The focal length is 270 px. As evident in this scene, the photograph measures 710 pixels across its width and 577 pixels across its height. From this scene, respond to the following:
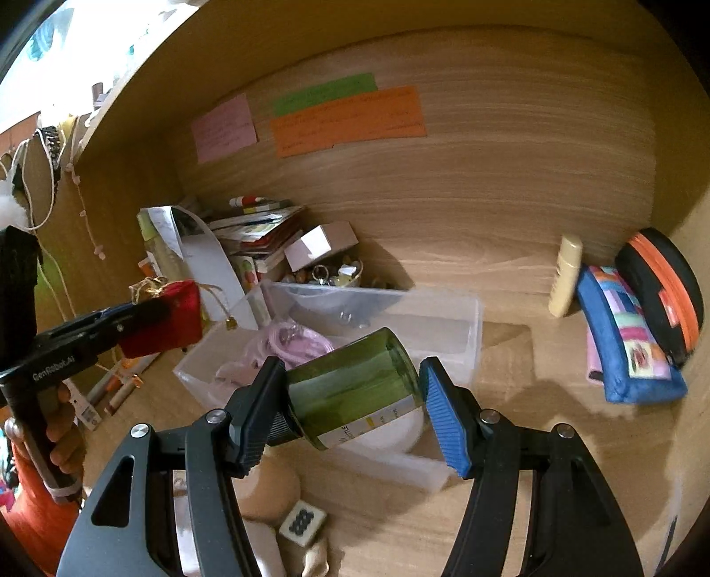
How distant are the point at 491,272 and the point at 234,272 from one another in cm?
33.5

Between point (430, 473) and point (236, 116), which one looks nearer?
point (430, 473)

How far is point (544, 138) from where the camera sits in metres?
0.207

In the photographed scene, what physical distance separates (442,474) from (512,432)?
10.4cm

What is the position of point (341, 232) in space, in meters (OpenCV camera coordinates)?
(-0.012, -0.081, 0.348)

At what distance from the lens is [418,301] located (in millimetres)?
255

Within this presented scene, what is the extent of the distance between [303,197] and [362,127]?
0.134m

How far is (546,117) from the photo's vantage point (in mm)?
192

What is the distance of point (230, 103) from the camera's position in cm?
31.5

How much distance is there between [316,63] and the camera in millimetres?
248

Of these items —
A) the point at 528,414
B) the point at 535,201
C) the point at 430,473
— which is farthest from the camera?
the point at 535,201

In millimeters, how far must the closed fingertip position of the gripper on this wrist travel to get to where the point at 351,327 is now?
199

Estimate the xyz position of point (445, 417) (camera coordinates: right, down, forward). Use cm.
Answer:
(3.0, 3.9, 7.8)

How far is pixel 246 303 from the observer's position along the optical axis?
1.004 feet

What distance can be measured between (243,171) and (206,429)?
41.9cm

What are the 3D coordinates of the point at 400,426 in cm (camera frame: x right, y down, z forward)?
(3.7, 9.6, 18.4)

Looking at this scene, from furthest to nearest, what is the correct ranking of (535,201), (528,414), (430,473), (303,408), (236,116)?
1. (236,116)
2. (535,201)
3. (528,414)
4. (430,473)
5. (303,408)

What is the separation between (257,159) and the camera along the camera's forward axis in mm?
363

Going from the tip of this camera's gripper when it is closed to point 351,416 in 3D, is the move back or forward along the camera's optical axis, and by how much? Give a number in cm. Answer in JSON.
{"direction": "back", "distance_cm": 3.5}

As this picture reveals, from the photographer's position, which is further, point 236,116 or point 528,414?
point 236,116

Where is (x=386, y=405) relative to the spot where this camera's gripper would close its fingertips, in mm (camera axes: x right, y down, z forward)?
(12, 4, -34)

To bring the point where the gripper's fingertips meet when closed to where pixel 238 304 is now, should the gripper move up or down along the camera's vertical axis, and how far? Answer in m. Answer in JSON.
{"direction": "up", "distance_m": 0.026}

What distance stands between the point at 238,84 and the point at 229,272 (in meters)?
0.271

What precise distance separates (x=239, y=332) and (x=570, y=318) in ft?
1.333

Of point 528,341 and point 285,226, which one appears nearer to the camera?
point 528,341

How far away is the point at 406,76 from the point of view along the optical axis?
23.0cm

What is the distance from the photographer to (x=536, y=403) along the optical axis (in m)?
0.197
